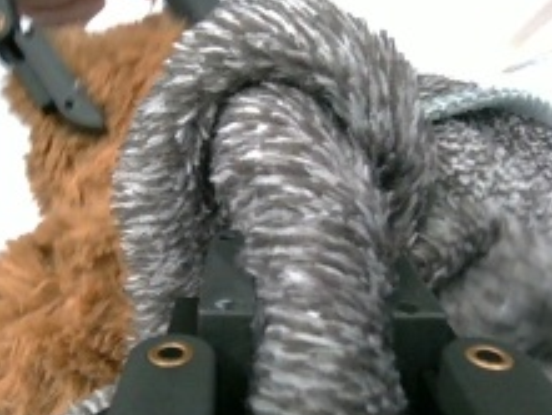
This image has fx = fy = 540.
- Estimate depth: the spot at pixel (271, 73).
A: 5.7 inches
B: 3.4 inches
- B
- For my depth test, please say which of the spot at pixel (520, 398) and the spot at pixel (480, 48) is the farther object.
A: the spot at pixel (480, 48)
B: the spot at pixel (520, 398)
- A
- The spot at pixel (365, 368) and the spot at pixel (96, 73): which one is nearer to the camera?
A: the spot at pixel (365, 368)
B: the spot at pixel (96, 73)
- A
- Report the depth value at the spot at pixel (238, 273).
A: 5.6 inches
B: 1.8 inches
C: 10.0 inches
D: 3.2 inches
- D
- what depth is the spot at pixel (266, 391) at
A: 5.3 inches
B: 2.7 inches
C: 1.3 inches
D: 10.6 inches
- B
- Based on this photo, what's the distance between the spot at pixel (271, 73) and the spot at pixel (480, 48)?
A: 3.7 inches
B: 11.2 inches
C: 6.5 inches
- B
- Not the pixel distance, the real one: how far is the spot at pixel (365, 368) from the spot at pixel (520, 398) (inches)?
- 0.7 inches
